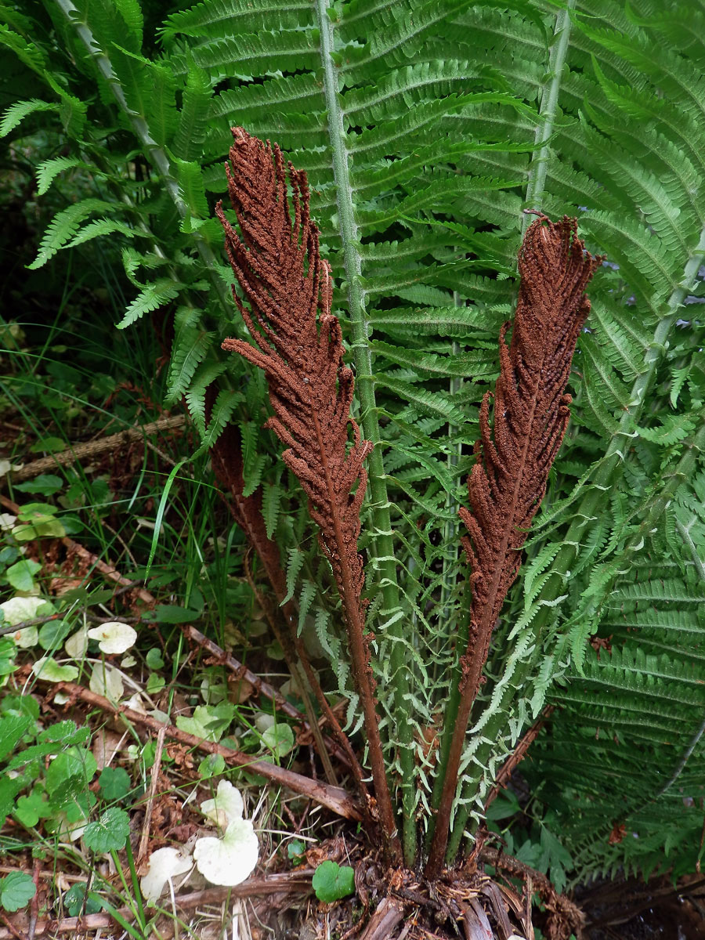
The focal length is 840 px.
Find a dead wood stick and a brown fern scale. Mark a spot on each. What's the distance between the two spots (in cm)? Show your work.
Dead wood stick: pixel (229, 756), depth ≈ 55.1 cm
Brown fern scale: pixel (298, 346), depth ≈ 43.4 cm
Offset across the image ≈ 25.8 cm
Depth offset = 55.1 - 43.4 = 11.7 cm
Total distance = √(offset across the image² + depth offset²) = √(25.8² + 11.7²) = 28.3 cm
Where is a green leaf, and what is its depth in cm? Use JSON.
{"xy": [69, 229], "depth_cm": 45.2}
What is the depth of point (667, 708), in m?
0.524
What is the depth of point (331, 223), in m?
0.494
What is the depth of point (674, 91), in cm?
45.9
